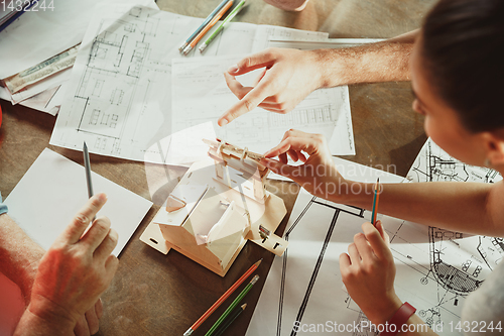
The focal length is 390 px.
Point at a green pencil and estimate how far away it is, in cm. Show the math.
Pixel: (232, 306)
Opposite edges: (207, 335), (258, 275)
Size in pixels = sqrt((258 - 207)^2 + (335 - 275)^2) = 79 px
Physical size: about 11.8 cm
Distance = focal length * physical size / size in pixels = 390 * 11.8 / 79 = 58.3 cm
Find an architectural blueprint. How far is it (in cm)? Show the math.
Pixel: (137, 80)
Opposite edges: (50, 140), (323, 33)
Size in pixels = sqrt((323 - 50)^2 + (140 - 33)^2) = 293 px
Physical size: about 57.8 cm
Distance = focal length * physical size / size in pixels = 390 * 57.8 / 293 = 76.9 cm
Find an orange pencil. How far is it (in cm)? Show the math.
Pixel: (222, 299)
Opposite edges: (183, 335), (261, 259)
Size in pixels = sqrt((261 - 183)^2 + (335 - 259)^2) = 109 px
Physical size: about 16.2 cm
Distance = focal length * physical size / size in pixels = 390 * 16.2 / 109 = 58.0 cm
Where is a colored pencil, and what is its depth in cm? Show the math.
Pixel: (88, 170)
Opposite edges: (84, 141), (90, 198)
Size in pixels = sqrt((90 - 84)^2 + (198 - 141)^2) = 57 px
Physical size: about 7.8 cm
Distance = focal length * physical size / size in pixels = 390 * 7.8 / 57 = 53.4 cm
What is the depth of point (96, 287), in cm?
51.7
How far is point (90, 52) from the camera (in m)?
0.799
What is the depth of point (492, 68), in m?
0.383
